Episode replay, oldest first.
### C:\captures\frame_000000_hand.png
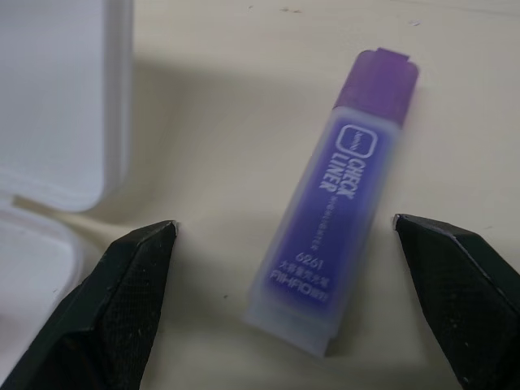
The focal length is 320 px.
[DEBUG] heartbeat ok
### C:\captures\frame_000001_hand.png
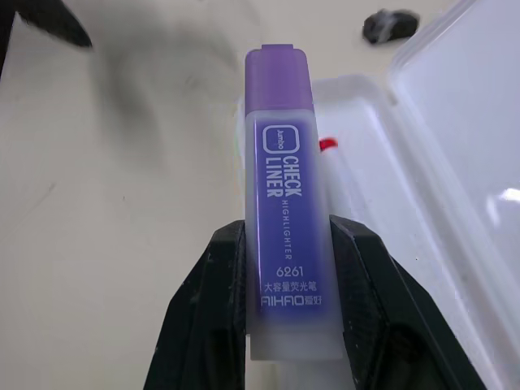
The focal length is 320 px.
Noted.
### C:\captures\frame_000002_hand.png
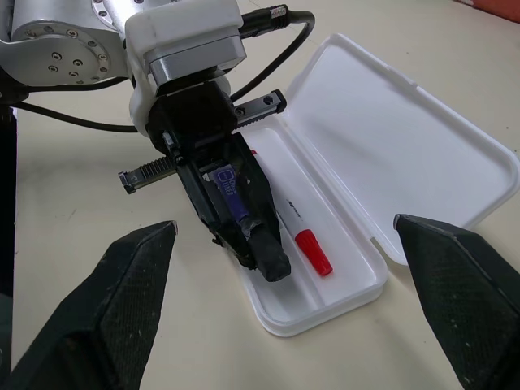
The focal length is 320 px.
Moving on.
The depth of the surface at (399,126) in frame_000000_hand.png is 0.10 meters.
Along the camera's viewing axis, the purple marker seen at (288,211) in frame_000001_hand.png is 0.09 meters out.
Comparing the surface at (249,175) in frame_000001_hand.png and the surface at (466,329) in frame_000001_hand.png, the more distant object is the surface at (466,329) in frame_000001_hand.png.
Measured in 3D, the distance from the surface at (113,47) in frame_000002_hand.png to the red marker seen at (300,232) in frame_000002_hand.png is 0.17 meters.
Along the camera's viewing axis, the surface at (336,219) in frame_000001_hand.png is 0.09 meters out.
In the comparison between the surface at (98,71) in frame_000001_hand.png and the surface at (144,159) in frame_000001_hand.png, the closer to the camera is the surface at (144,159) in frame_000001_hand.png.
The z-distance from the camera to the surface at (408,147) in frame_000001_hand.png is 0.19 meters.
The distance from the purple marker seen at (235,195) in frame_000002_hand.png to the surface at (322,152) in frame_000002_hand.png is 0.12 meters.
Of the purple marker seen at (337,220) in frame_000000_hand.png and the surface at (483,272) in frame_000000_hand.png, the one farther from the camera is the purple marker seen at (337,220) in frame_000000_hand.png.
